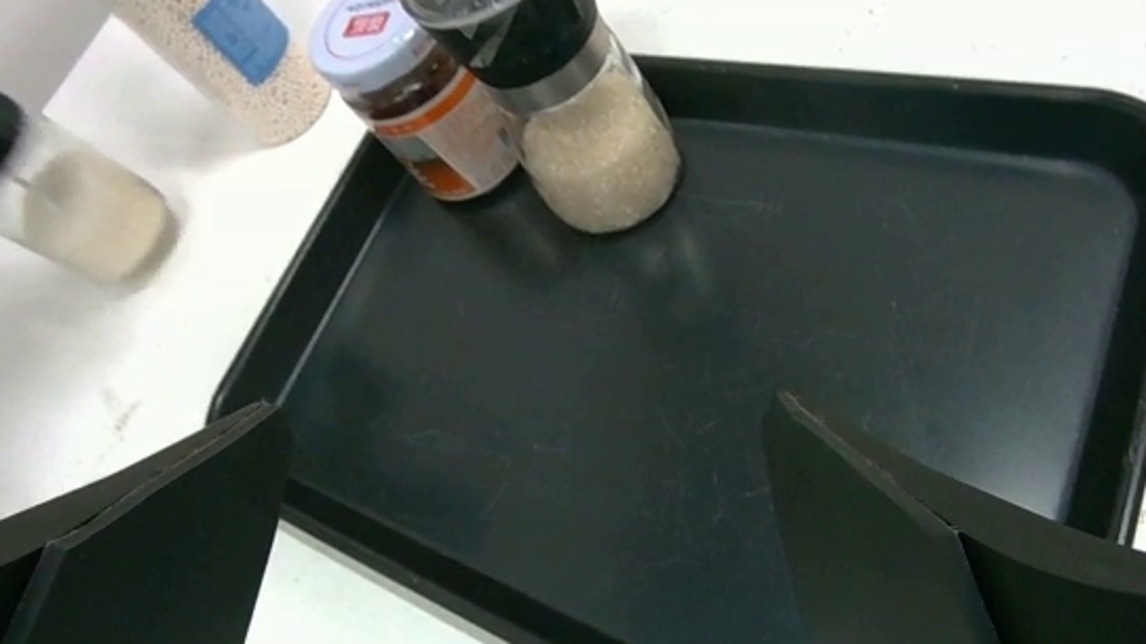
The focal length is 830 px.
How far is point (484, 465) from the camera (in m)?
0.33
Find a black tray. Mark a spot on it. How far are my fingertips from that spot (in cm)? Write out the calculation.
Where the fingertips would meet: pixel (524, 417), depth ≈ 14.9 cm
Black tray: pixel (522, 402), depth ≈ 33.7 cm
Forward = object depth - fingertip depth = 33.7 - 14.9 = 18.8 cm
Right of the fingertips ≈ -0.7 cm
Down from the fingertips ≈ 1.8 cm
Distance = √(forward² + right² + down²) = √(18.8² + (-0.7)² + 1.8²) = 18.9 cm
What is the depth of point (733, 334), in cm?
31.3
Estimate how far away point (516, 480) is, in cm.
32.2
